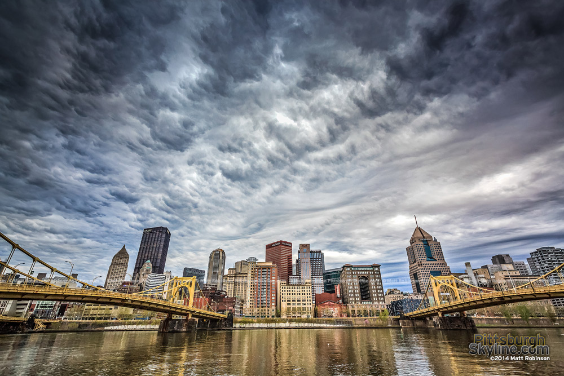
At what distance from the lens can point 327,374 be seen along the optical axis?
2031cm

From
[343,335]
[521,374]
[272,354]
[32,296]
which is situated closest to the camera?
[521,374]

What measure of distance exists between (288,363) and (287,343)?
23.3 metres

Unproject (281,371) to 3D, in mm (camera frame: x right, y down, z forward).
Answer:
(-24, 15363, 21625)

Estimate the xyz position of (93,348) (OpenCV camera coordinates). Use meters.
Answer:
(-29.77, 25.36, 40.84)

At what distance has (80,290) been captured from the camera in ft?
155

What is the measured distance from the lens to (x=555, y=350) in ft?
100

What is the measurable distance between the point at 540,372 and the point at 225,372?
24.1 m

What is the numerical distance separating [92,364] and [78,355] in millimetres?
9333

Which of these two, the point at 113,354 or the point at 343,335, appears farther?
the point at 343,335

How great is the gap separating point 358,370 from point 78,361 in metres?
29.2

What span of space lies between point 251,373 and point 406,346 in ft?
97.8

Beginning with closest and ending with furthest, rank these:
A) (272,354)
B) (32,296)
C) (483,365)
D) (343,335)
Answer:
(483,365)
(272,354)
(32,296)
(343,335)

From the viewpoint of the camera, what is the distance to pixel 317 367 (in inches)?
904

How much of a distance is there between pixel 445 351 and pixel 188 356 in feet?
107

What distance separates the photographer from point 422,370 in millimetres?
21578

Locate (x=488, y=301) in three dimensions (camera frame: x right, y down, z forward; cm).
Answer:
(5312, 2914, 6631)

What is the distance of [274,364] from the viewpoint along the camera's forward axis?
82.1 feet

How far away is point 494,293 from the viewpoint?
2425 inches

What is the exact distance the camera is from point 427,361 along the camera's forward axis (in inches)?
1040

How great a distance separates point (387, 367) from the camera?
74.3 feet

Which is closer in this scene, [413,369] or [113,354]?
[413,369]

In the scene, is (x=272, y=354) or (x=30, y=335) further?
(x=30, y=335)
